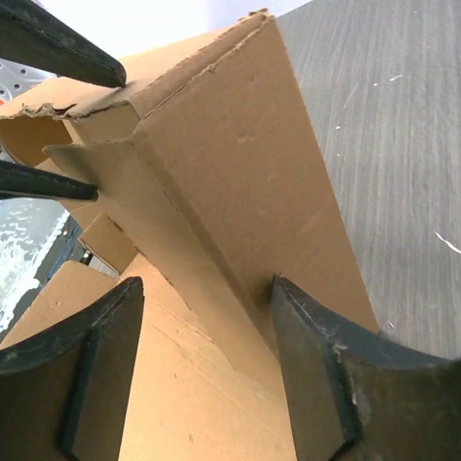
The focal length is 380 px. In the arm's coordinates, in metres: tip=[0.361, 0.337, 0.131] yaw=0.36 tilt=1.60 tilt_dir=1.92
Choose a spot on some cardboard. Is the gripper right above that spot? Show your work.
Cardboard: at (200, 154)
Spot straight below the gripper: (203, 280)
Error right in the image ~ 0.027 m
Error up in the image ~ 0.005 m
Image right, in the arm's axes = (cos(yaw), sin(yaw)) = (cos(0.36), sin(0.36)) = (0.936, 0.352)
Image up, in the arm's axes = (-sin(yaw), cos(yaw)) = (-0.352, 0.936)
Move = error right * image right + error up * image up = 0.027 * (0.936, 0.352) + 0.005 * (-0.352, 0.936) = (0.024, 0.014) m
Target = tip + move = (0.361, 0.337) + (0.024, 0.014) = (0.385, 0.351) m
Length of the move = sqrt(0.024**2 + 0.014**2) = 0.028 m
Lined up (within 0.02 m)? 0.028 >= 0.02, so no
